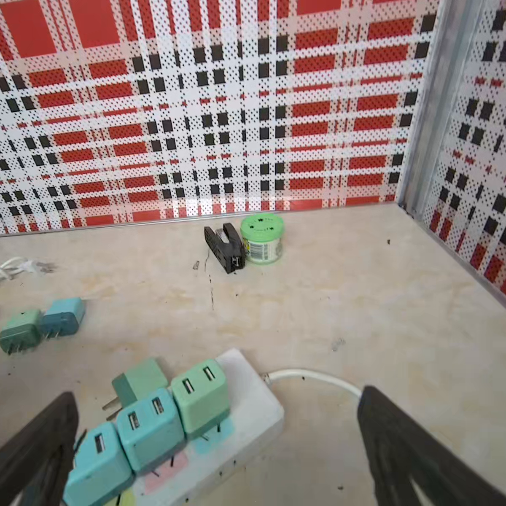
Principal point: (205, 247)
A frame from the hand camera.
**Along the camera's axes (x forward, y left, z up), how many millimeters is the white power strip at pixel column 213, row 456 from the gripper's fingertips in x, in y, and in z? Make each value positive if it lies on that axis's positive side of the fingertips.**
121, 0, -99

